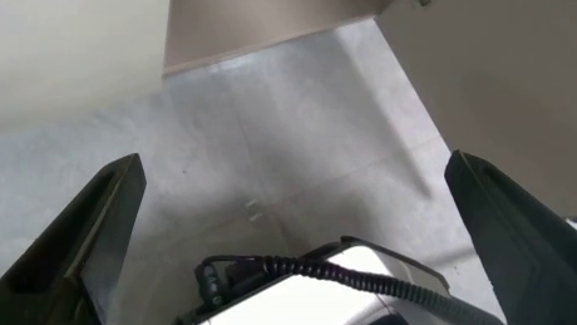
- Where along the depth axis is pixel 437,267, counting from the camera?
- 77.9 cm.
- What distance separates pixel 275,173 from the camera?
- 69.0 cm.
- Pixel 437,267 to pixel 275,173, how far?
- 36.6 cm.
